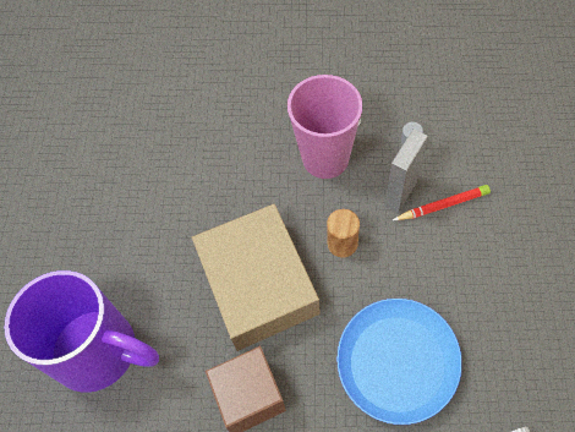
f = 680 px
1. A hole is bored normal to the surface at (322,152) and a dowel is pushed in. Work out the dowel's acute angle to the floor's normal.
around 84°
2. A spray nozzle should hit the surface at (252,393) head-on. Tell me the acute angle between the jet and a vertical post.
around 0°
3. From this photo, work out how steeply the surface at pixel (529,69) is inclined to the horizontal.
around 0°
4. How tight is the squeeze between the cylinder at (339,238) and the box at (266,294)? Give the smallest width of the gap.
around 0.033 m
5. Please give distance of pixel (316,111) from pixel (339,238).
around 0.135 m
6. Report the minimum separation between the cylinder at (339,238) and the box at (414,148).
around 0.043 m
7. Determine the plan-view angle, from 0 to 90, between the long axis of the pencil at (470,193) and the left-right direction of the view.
around 18°
